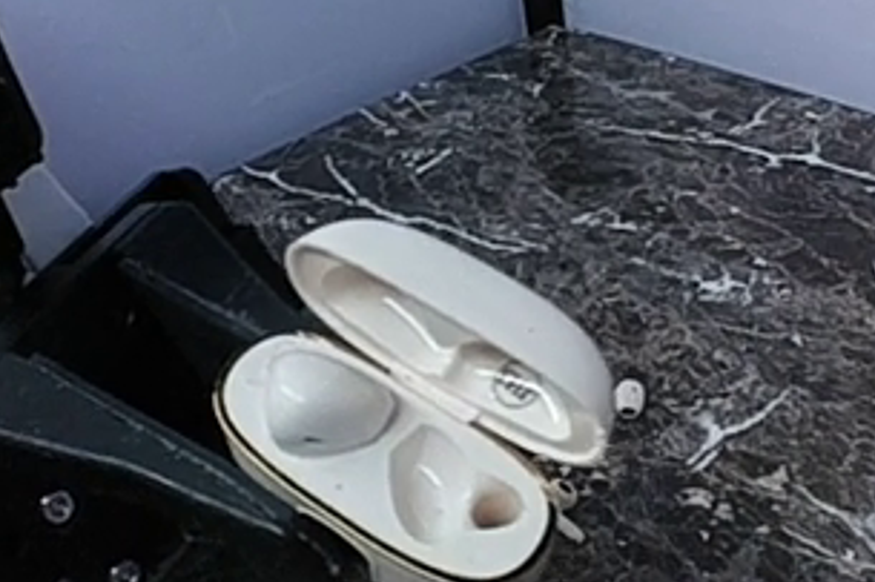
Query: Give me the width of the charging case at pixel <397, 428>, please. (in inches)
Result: ~1.8 in
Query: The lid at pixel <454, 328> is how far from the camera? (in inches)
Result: ~5.4 in
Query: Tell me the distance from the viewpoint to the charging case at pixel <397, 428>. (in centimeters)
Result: ~13.5 cm
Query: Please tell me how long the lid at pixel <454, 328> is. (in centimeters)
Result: ~5.0 cm
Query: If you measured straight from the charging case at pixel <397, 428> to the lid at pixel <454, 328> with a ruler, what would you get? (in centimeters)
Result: ~1.7 cm
